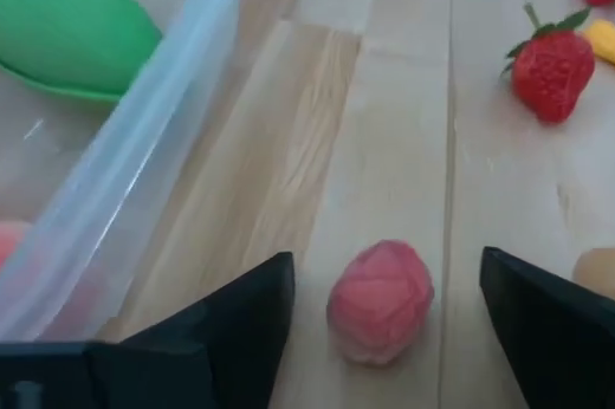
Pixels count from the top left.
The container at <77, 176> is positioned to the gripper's left.
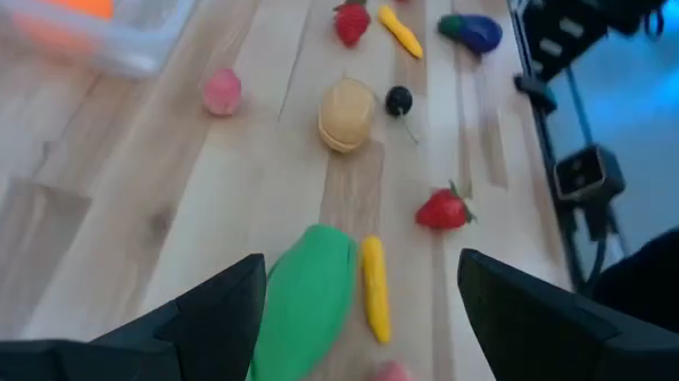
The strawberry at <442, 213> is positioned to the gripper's right.
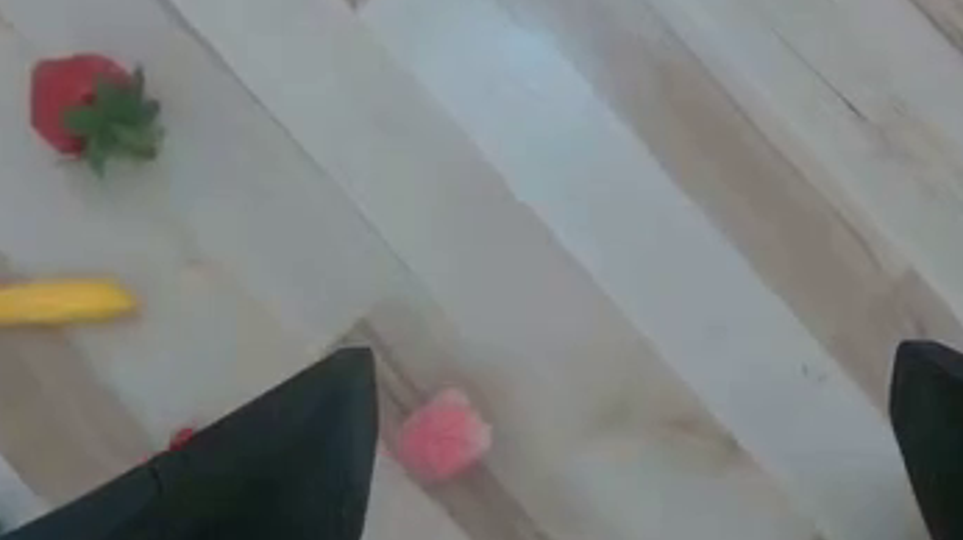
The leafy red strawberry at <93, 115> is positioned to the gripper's left.
